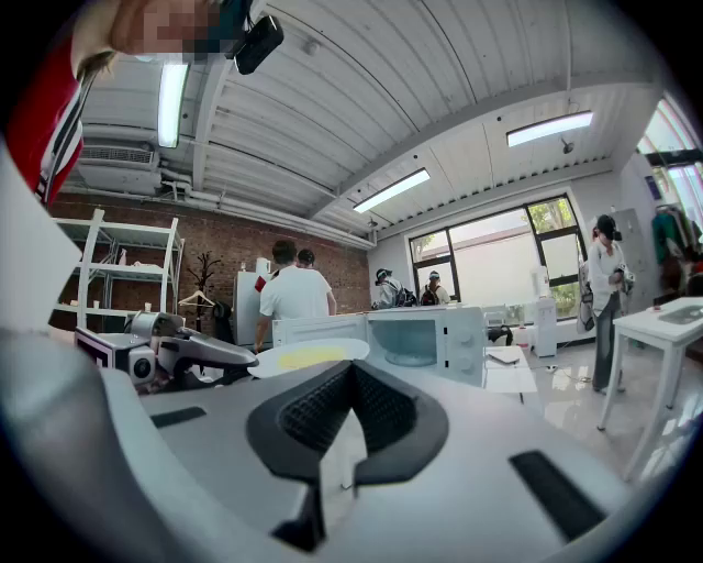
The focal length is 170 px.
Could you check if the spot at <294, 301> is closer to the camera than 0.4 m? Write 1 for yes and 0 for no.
0
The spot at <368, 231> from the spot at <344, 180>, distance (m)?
1.81 m
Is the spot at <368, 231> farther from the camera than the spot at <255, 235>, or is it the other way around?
The spot at <368, 231>
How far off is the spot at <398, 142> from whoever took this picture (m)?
1.55 m
